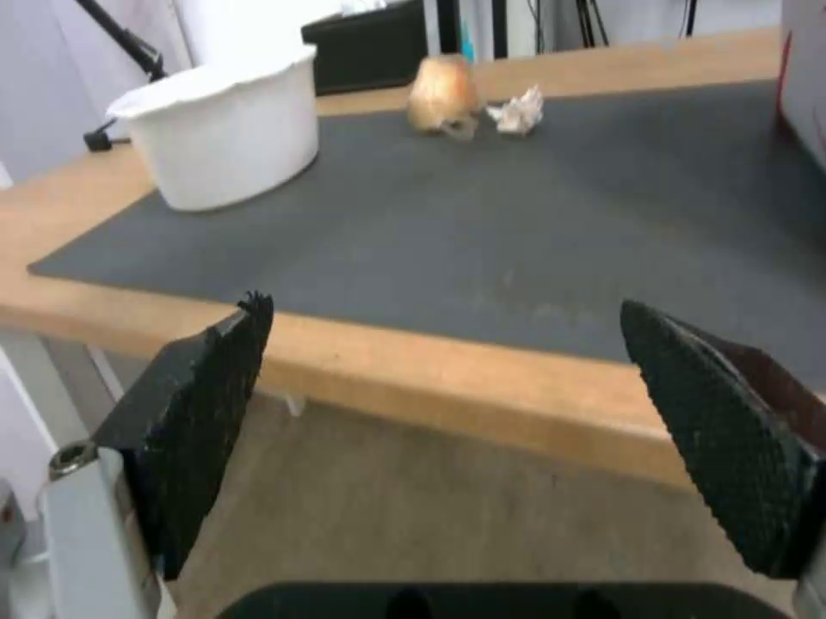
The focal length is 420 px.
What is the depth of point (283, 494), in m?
1.09
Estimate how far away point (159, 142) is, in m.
0.41
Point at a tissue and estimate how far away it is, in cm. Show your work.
Location: (516, 113)
Opposite edges: (496, 125), (543, 104)
Span in the image = sqrt((543 - 496)^2 + (125 - 104)^2) = 51 px
Physical span ≈ 5.2 cm
Depth = focal length * physical span / span in the image = 420 * 5.2 / 51 = 42.8 cm
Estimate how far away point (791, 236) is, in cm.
25.6
